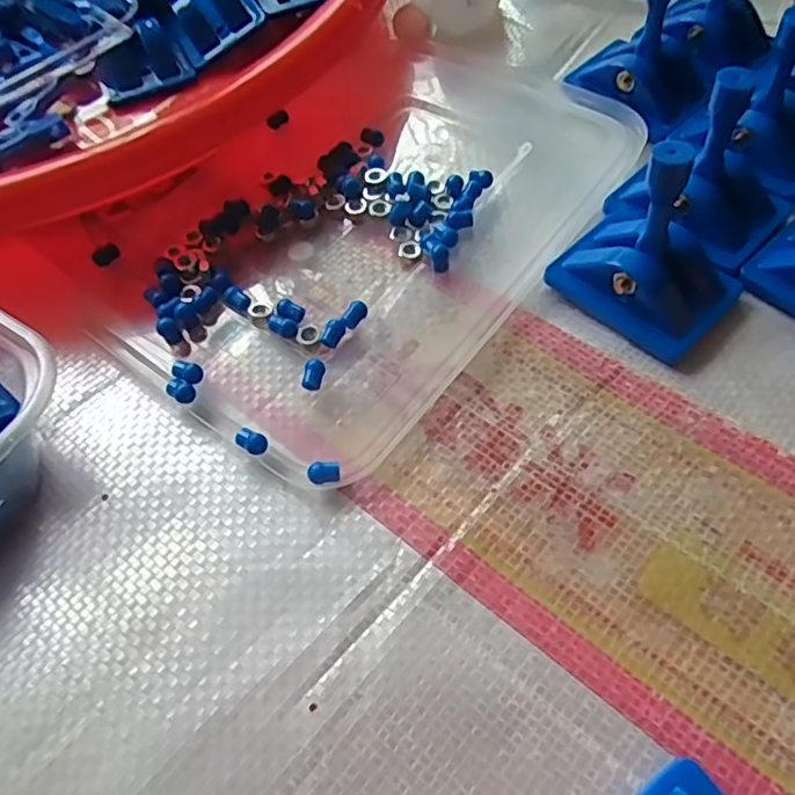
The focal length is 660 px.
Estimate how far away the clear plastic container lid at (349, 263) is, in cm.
20.3
